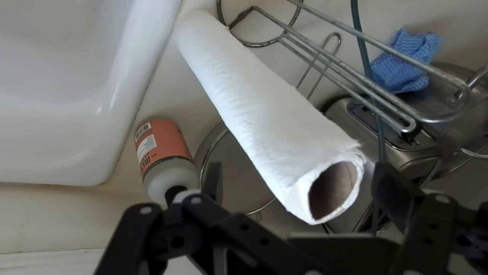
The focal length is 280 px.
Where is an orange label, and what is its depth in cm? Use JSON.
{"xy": [161, 146], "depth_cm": 34.4}
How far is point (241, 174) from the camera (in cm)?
52.3
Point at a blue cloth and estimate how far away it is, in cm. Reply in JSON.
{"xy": [400, 77], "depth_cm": 51.6}
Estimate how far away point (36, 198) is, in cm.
37.1
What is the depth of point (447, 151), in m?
0.529
